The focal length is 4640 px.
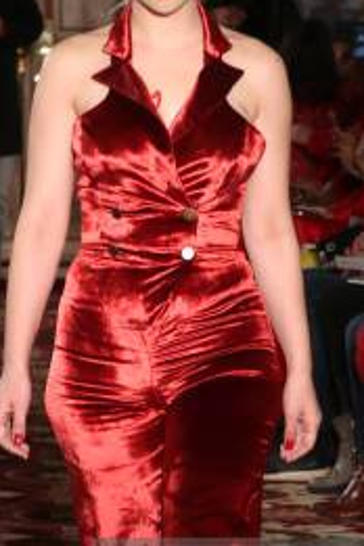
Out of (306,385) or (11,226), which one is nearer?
(306,385)

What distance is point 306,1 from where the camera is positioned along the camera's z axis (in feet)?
81.8

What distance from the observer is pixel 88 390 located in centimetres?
757

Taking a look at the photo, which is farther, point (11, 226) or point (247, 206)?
point (11, 226)

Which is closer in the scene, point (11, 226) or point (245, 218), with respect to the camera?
point (245, 218)

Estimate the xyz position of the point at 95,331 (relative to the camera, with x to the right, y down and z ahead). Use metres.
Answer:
(-0.14, 0.10, 7.55)

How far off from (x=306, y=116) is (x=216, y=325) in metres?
10.7

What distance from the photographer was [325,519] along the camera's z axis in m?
13.6

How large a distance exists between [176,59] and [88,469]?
2.25ft

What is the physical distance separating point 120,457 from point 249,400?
0.25m

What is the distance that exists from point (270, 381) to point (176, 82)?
516 millimetres

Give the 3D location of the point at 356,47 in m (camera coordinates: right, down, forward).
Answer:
(0.73, -0.94, 19.43)

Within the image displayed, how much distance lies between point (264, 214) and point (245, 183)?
8cm

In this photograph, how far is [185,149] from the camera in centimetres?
749

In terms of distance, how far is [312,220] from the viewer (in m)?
16.7

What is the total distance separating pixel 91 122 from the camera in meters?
7.52

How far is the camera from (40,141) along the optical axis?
7.56 m

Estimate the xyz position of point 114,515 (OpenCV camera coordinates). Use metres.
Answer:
(-0.11, 0.40, 7.57)

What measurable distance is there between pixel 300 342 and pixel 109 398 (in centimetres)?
33

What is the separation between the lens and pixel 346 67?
61.3 ft

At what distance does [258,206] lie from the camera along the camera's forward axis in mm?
7642
